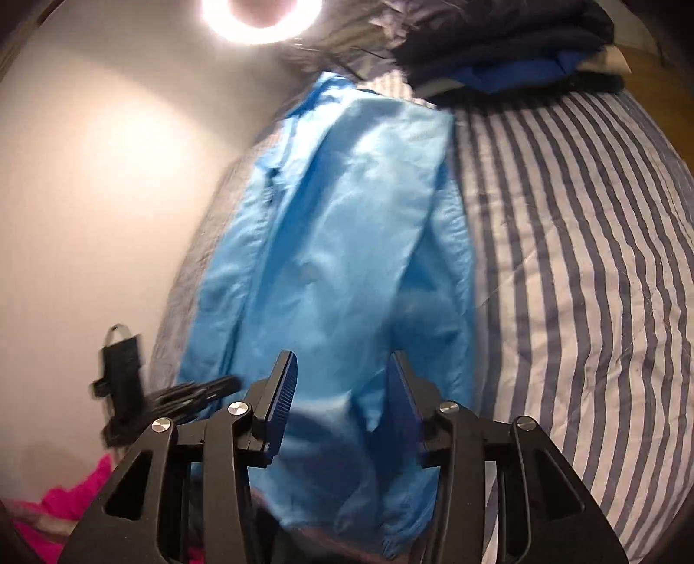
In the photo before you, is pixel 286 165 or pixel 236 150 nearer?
pixel 286 165

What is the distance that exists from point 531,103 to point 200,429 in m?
0.377

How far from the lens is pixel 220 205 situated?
0.591 meters

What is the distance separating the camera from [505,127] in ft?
0.653

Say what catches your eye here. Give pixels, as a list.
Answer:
- jacket (338,226)
- striped bedspread (585,260)
- bright ring light (260,17)

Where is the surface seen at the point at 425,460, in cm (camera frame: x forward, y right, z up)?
(6.3, 2.5, -5.0)

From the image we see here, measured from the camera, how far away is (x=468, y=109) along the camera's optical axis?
0.791 feet

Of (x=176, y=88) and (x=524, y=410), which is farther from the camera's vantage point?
(x=176, y=88)

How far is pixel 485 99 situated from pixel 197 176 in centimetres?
78.8

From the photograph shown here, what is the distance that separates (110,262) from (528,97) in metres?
0.879

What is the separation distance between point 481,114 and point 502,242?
0.177 metres

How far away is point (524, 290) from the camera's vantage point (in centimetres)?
14.2

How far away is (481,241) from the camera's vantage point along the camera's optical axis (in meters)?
0.175

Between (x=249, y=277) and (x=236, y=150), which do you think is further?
(x=236, y=150)

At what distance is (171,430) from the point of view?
6.4cm

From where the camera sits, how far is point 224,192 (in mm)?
632

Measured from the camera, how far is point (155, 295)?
0.616 m

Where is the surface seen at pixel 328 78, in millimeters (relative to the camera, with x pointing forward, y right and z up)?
(485, -19, 475)
